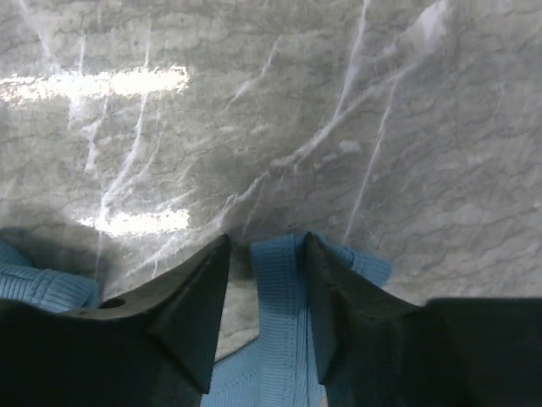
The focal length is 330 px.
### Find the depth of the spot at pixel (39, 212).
14.0 cm

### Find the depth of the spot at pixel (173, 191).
14.2 cm

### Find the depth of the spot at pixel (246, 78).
13.0 cm

